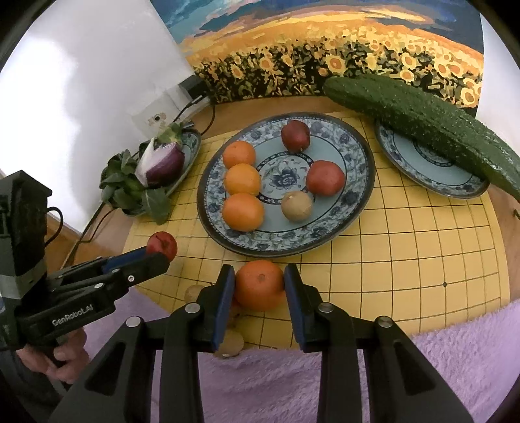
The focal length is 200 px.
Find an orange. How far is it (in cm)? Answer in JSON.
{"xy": [242, 210], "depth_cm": 15.4}
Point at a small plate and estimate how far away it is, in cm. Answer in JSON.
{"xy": [334, 141], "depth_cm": 18.5}
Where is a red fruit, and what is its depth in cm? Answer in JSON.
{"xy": [161, 241], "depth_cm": 16.1}
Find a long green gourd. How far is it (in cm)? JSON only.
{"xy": [416, 113], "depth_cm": 11.7}
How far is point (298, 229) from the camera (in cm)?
15.6
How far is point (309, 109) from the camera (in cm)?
25.0
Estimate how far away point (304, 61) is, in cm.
21.5
